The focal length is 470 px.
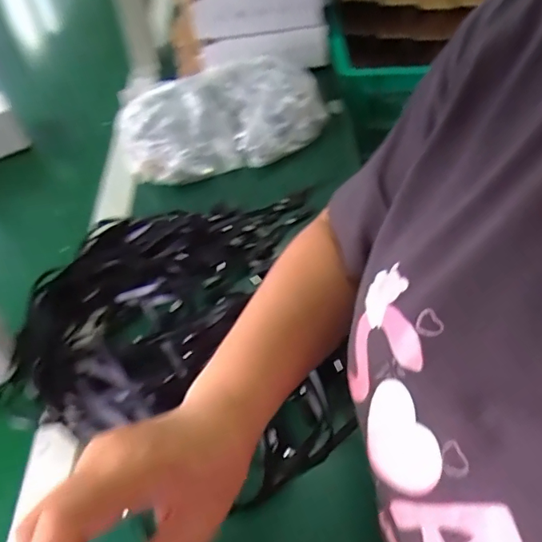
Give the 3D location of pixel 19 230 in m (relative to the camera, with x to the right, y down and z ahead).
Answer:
(-0.405, -0.065, 0.764)

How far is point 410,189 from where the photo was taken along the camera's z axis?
0.926 feet

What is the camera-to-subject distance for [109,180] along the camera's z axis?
598 mm

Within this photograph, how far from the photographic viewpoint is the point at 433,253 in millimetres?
250

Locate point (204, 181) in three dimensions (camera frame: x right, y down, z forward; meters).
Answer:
(-0.087, -0.117, 0.619)

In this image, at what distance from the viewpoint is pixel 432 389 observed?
9.26 inches

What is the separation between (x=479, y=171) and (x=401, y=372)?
0.363ft

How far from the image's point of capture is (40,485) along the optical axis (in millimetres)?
396

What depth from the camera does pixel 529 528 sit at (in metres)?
0.18

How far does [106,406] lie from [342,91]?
20.64 inches

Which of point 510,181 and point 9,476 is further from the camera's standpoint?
point 9,476

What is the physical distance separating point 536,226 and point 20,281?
0.87m

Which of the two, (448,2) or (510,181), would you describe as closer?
(510,181)

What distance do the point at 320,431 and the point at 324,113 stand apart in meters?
0.42

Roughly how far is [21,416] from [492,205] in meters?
0.42

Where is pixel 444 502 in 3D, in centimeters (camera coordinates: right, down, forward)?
(7.8, 10.5, 21.5)

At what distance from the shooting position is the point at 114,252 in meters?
0.52

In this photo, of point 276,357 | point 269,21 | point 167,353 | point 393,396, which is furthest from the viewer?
point 269,21

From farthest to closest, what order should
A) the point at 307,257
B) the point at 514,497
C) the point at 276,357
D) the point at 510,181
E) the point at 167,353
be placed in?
1. the point at 167,353
2. the point at 307,257
3. the point at 276,357
4. the point at 510,181
5. the point at 514,497

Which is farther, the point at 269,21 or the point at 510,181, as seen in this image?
the point at 269,21

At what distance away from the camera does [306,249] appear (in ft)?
1.31

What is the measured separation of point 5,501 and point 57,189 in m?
0.46

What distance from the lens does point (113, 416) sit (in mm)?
417
